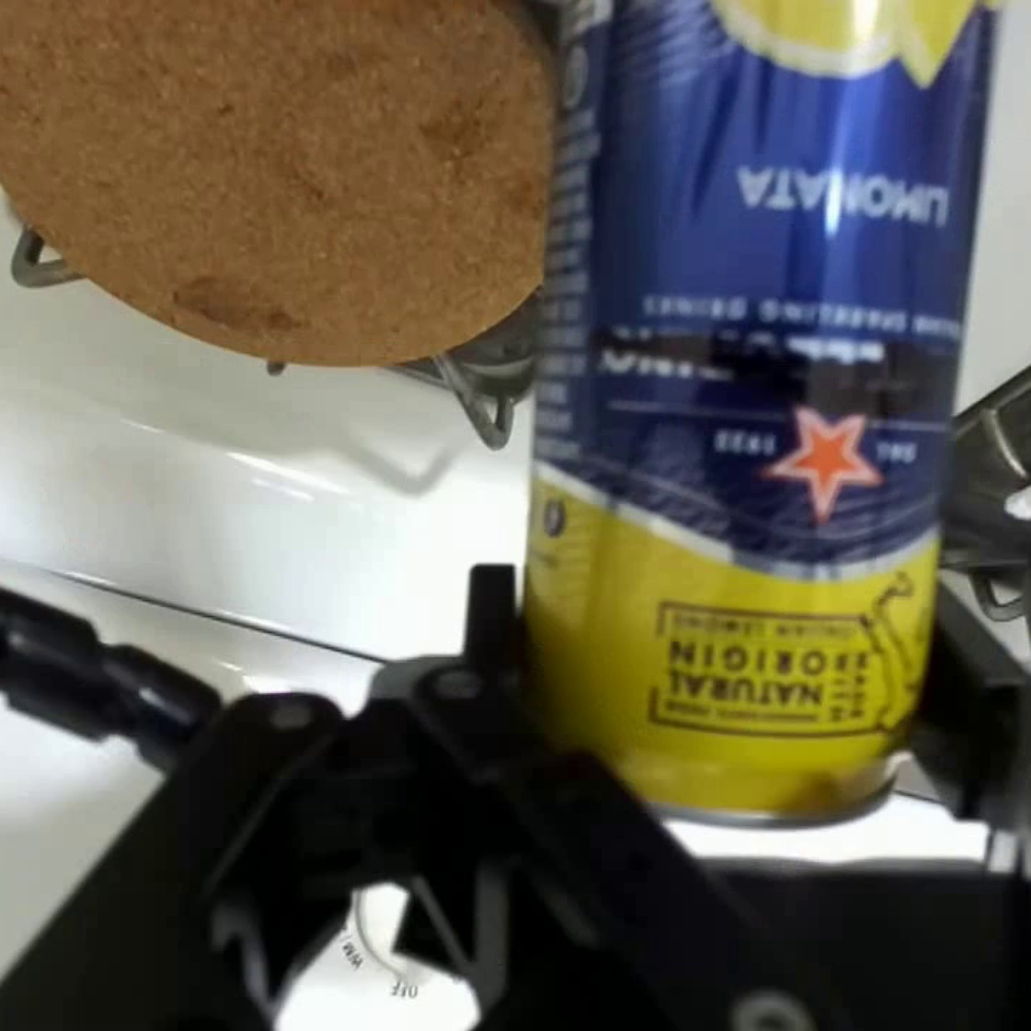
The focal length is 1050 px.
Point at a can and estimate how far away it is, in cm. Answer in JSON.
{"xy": [768, 123], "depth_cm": 11.8}
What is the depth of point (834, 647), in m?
0.126
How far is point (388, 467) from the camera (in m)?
0.499
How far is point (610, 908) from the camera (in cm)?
8.0
